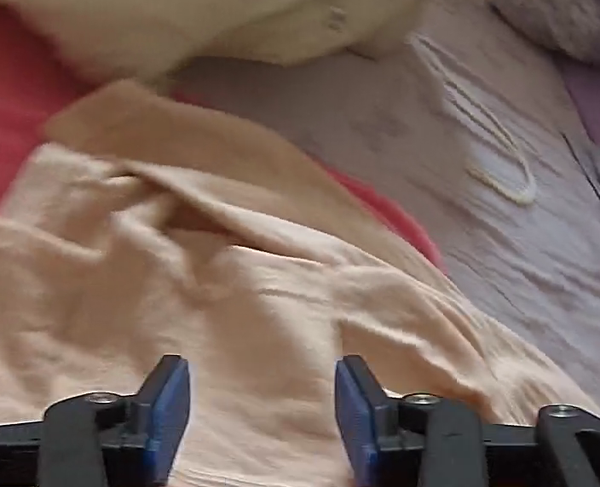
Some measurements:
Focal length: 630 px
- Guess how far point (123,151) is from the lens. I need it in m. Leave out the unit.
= 0.249
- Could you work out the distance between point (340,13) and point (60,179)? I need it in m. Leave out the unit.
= 0.202
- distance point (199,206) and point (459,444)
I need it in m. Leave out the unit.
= 0.176
